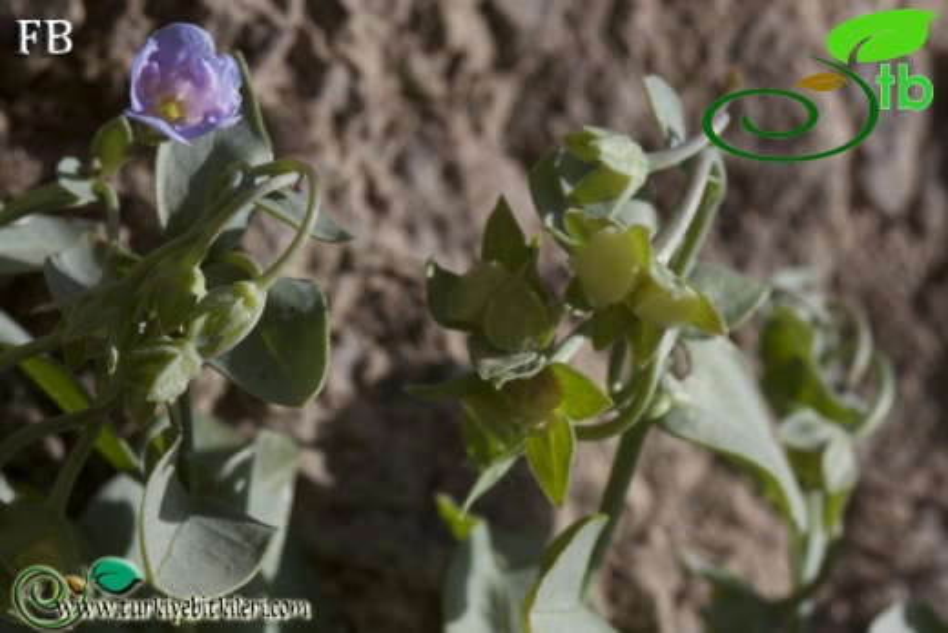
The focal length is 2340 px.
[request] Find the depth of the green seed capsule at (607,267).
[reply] roughly 17.7 cm
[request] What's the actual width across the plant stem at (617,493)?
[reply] roughly 0.2 cm
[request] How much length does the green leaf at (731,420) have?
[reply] roughly 1.9 cm
